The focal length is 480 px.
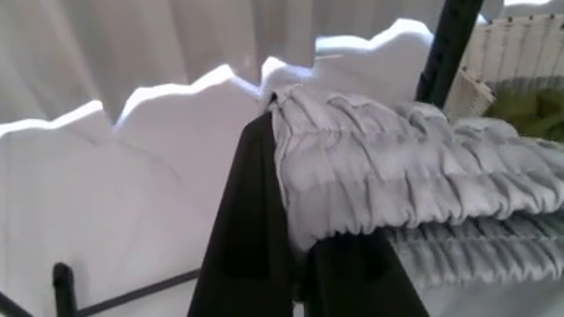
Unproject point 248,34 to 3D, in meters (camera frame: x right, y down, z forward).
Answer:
(-0.090, -0.333, 1.260)

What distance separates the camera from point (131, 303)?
40.05 inches

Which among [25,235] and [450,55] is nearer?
[450,55]

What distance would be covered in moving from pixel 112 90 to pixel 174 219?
0.41m

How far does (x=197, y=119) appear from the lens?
1.33m

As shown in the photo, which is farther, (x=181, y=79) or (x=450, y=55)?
(x=181, y=79)

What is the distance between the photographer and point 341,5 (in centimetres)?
136.0

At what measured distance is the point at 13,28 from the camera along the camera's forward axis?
3.492 ft

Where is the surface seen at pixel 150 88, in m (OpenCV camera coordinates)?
(-0.387, -0.204, 1.361)

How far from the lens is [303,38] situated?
1.34 metres

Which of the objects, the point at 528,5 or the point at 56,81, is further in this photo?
the point at 528,5

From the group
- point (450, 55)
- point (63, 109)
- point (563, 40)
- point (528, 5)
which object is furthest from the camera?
point (528, 5)

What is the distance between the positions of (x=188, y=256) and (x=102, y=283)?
203 mm

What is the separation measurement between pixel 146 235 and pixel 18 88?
534mm

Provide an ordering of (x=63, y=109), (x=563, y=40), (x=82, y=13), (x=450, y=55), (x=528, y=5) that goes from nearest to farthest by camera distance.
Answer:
(x=450, y=55), (x=563, y=40), (x=82, y=13), (x=63, y=109), (x=528, y=5)

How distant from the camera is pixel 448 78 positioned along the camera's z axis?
0.69m

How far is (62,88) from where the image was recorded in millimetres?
1248

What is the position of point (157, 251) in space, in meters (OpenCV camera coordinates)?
(-0.290, 0.217, 1.090)

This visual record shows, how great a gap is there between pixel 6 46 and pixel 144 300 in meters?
0.70

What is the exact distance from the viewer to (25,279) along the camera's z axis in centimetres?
104.6

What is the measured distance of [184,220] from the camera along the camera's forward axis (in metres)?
1.14

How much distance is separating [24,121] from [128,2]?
0.48m

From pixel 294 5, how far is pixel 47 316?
0.96m
